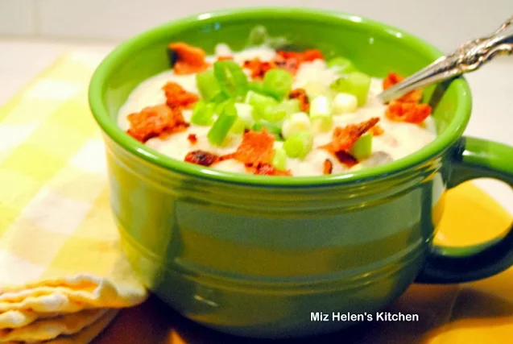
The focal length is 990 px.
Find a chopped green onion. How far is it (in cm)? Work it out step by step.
Location: (222, 125)
Edges: (212, 143), (233, 103)
Span in pixels = √((233 - 212)² + (143 - 103)²) = 45 px
Actual span ≈ 1.4 cm
Depth = focal length × actual span / span in pixels = 990 × 1.4 / 45 = 30.8 cm
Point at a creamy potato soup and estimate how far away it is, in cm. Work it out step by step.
Location: (273, 113)
Edges: (126, 103), (432, 125)
Span in pixels = √((432 - 126)² + (125 - 103)²) = 307 px
Actual span ≈ 9.8 cm
Depth = focal length × actual span / span in pixels = 990 × 9.8 / 307 = 31.6 cm
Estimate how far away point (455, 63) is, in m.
0.308
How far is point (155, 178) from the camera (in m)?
0.268
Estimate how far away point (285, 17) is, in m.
0.360
